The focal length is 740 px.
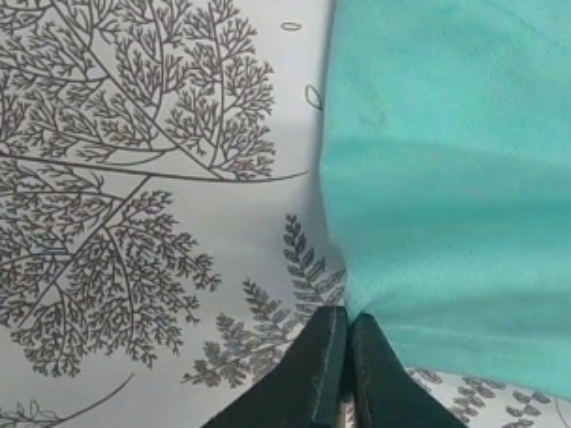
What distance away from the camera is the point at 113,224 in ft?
0.626

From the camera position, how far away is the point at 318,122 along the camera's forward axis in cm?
19.1

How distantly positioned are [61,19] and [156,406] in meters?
0.103

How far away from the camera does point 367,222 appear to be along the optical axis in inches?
7.51

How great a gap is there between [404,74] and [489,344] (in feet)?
0.258

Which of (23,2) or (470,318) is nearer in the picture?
(23,2)

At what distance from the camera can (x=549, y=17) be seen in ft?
0.614

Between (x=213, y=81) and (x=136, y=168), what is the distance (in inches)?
1.13

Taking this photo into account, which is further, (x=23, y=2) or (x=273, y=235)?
(x=273, y=235)

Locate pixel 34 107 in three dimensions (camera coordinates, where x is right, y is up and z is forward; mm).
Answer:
(-59, 25, 182)

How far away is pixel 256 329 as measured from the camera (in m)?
0.202

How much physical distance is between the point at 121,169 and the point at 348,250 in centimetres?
6.1

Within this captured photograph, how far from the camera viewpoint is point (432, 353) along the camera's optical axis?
205 millimetres

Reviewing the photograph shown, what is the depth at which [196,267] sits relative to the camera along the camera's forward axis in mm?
196

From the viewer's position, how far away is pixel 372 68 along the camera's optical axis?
0.611 feet

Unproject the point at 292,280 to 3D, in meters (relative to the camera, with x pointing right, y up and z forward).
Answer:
(0.002, -0.018, 0.200)

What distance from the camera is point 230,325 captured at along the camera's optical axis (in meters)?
0.201

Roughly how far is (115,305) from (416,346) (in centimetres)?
8.2

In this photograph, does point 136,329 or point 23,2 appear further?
point 136,329

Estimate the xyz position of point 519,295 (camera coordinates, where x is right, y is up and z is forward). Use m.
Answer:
(0.063, -0.022, 0.193)
